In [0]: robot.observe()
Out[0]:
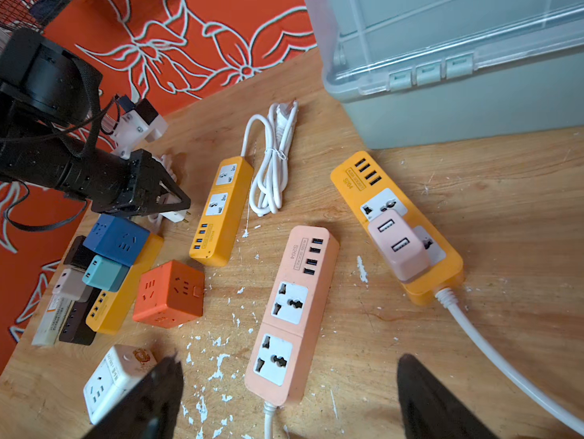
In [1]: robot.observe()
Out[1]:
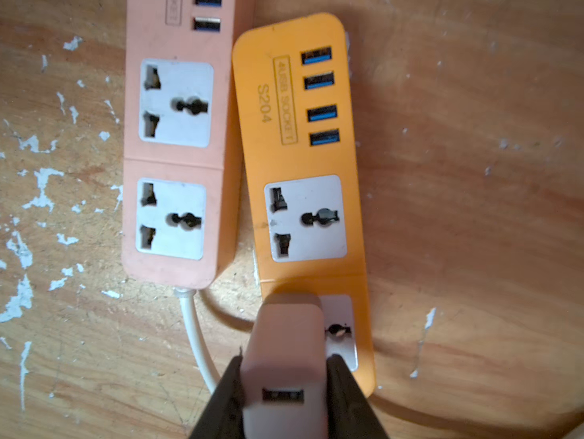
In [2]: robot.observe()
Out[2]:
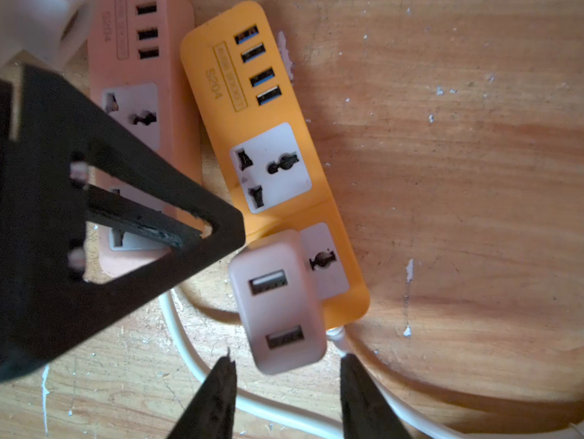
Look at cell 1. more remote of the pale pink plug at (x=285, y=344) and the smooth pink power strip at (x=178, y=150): the smooth pink power strip
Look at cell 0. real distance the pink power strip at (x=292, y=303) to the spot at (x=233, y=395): 11.7 centimeters
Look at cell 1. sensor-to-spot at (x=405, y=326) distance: 15.7 centimeters
